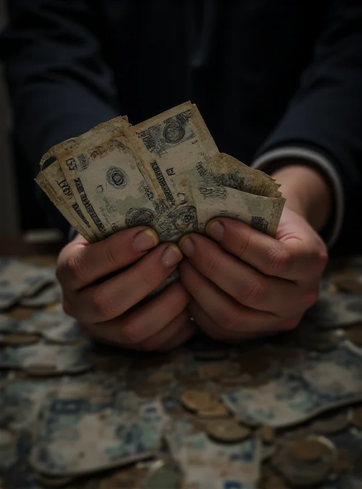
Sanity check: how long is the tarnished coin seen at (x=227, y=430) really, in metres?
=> 0.025 metres
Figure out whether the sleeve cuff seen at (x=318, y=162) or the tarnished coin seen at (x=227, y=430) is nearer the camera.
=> the tarnished coin
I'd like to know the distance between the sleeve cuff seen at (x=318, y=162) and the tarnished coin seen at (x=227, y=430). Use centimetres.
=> 22.8 centimetres
